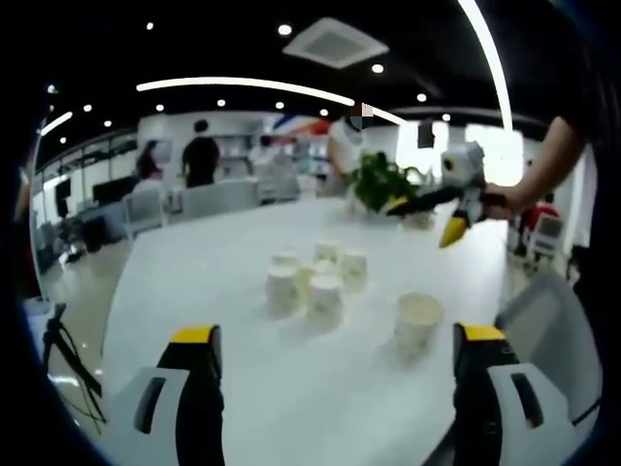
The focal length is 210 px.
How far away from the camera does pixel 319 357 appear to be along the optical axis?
10.54 inches

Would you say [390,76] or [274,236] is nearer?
[274,236]

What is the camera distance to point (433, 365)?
24.0cm

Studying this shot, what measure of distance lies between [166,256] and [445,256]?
921 millimetres

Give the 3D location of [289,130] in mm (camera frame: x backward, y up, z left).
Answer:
(-4812, 2827, 1099)

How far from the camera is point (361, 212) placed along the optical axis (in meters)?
1.010

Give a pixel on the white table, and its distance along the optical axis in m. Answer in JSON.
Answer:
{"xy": [194, 282], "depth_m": 0.419}

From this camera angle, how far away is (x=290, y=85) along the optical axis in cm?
302.9

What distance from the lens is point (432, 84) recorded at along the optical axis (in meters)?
2.726

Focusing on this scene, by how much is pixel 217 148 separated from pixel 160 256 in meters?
1.994

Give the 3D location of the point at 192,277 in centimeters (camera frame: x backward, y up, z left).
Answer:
(-43.5, -9.9, 35.6)

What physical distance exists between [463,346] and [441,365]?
0.242 m

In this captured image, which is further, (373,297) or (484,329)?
(373,297)

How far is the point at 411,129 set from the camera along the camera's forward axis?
14.911ft

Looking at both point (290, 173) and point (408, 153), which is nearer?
point (290, 173)

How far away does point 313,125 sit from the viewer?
5.077 m

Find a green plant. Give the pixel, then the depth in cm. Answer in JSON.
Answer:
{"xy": [380, 182], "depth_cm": 80.4}

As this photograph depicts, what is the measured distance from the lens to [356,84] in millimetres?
3340

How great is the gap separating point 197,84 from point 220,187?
4368mm
